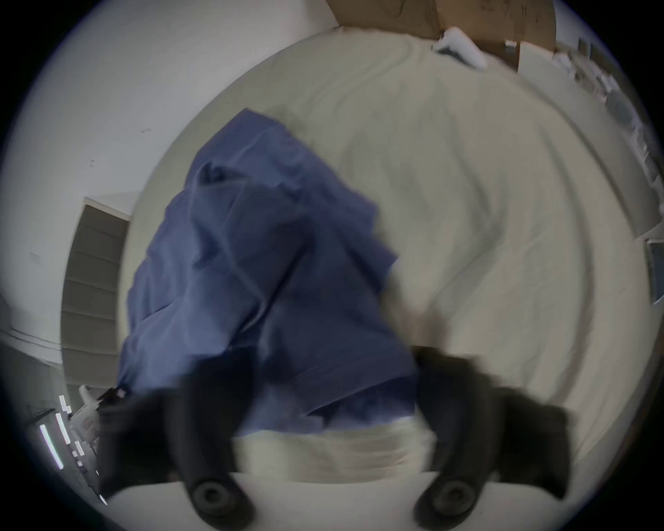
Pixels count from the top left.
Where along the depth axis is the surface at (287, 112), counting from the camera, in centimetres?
20.4 centimetres.
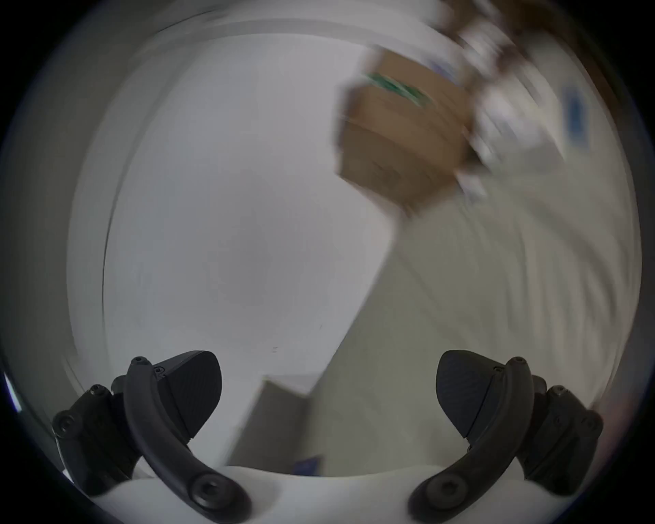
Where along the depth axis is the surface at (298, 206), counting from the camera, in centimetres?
120.1 centimetres.
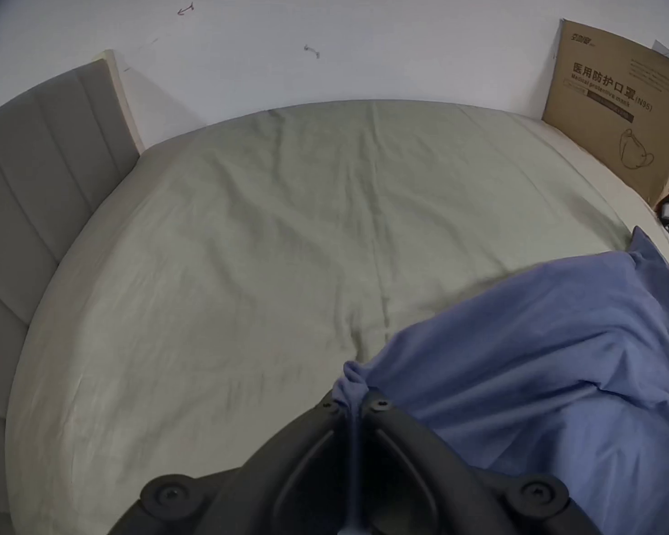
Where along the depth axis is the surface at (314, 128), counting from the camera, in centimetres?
48.2 centimetres.
